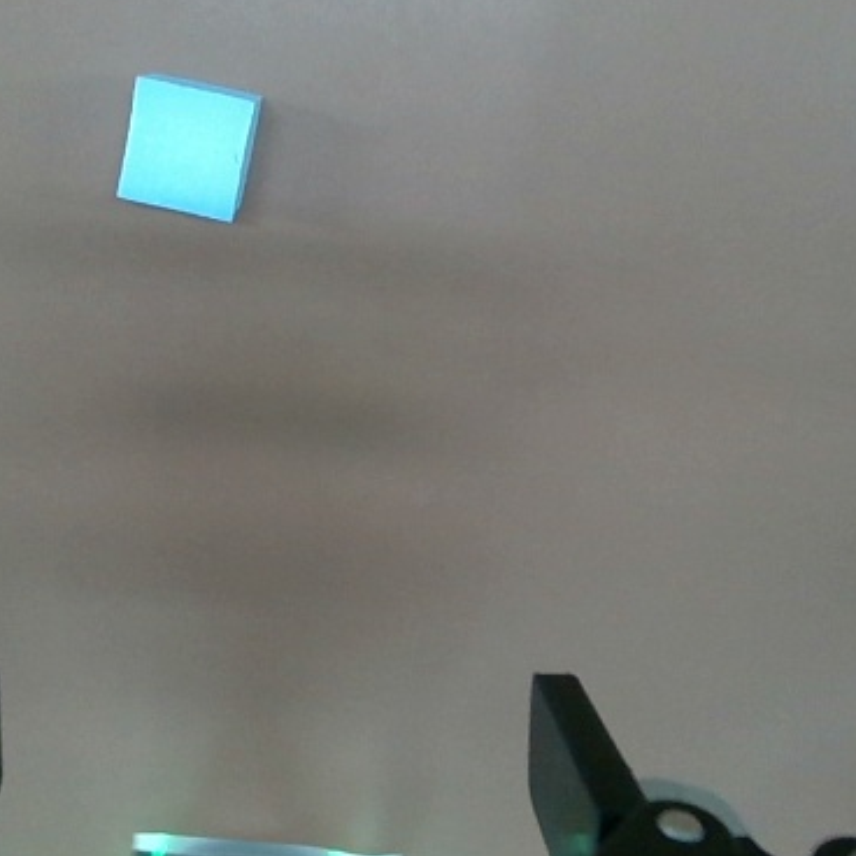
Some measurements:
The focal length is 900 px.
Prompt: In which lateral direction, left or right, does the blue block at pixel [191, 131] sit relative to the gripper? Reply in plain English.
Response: Relative to my fingers, the blue block at pixel [191, 131] is on my left.

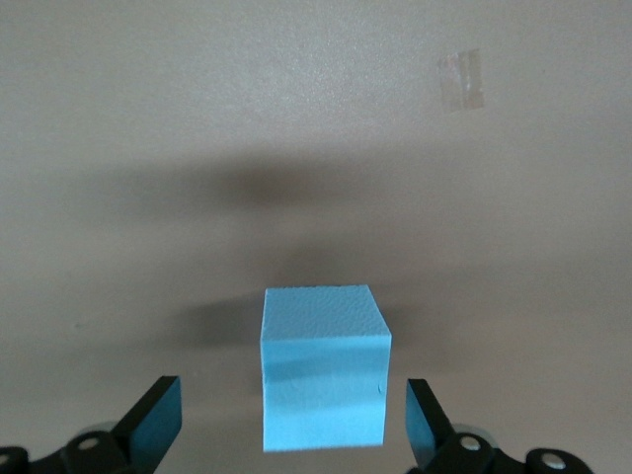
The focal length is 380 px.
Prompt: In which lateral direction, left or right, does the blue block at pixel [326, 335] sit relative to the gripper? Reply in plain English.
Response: Relative to my fingers, the blue block at pixel [326, 335] is on my right.

